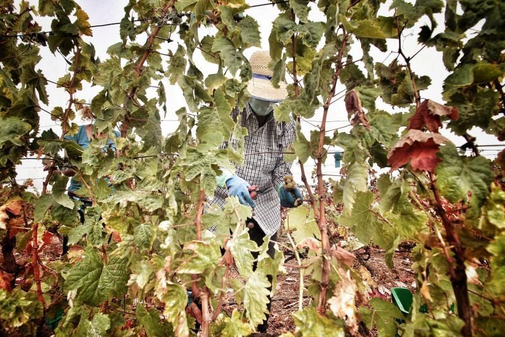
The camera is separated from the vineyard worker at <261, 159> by 193.5 cm.
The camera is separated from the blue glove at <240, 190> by 149.0 cm.
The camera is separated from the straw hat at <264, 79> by 176.6 cm.
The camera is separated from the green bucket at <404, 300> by 191.1 cm.
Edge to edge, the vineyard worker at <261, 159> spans 43.8 cm.
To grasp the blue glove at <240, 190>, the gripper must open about 10.5 cm.
